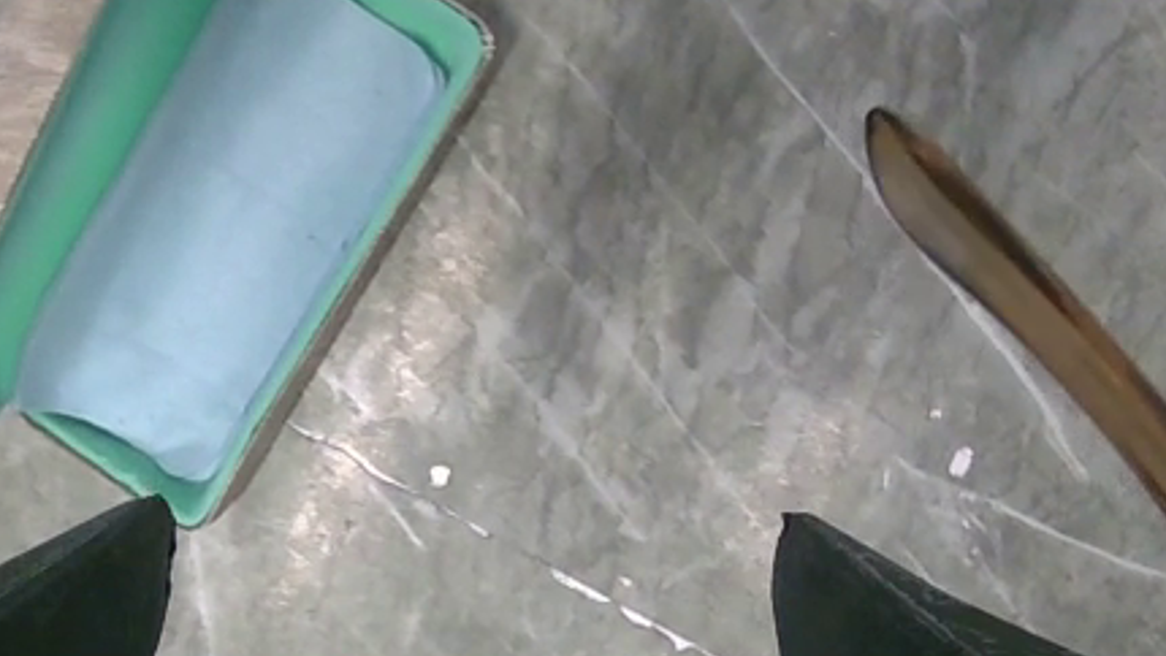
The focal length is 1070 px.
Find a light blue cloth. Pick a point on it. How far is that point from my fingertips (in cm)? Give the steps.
Where the fingertips would meet: pixel (469, 526), depth ≈ 14.9 cm
Light blue cloth: pixel (277, 142), depth ≈ 27.7 cm
Forward = object depth - fingertip depth = 27.7 - 14.9 = 12.8 cm
Right of the fingertips ≈ -5.5 cm
Down from the fingertips ≈ -8.5 cm
Straight-line distance = √(forward² + right² + down²) = √(12.8² + (-5.5)² + (-8.5)²) = 16.3 cm
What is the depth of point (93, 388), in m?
0.299
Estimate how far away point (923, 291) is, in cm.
27.4
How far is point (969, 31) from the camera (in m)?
0.257
